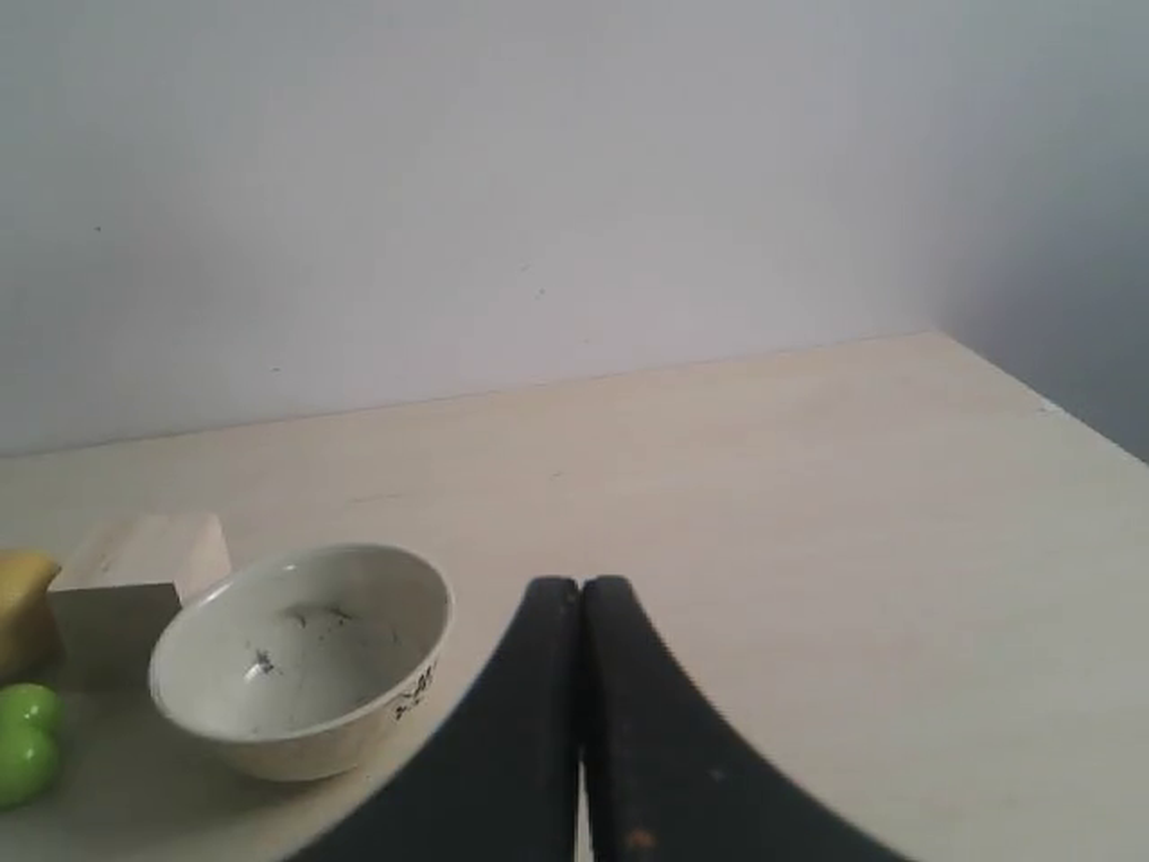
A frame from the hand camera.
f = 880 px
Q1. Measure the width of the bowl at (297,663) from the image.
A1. For the bowl at (297,663), the width is 12.3 centimeters.

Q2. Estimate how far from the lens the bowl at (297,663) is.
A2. In camera coordinates, the bowl at (297,663) has a depth of 42.4 centimeters.

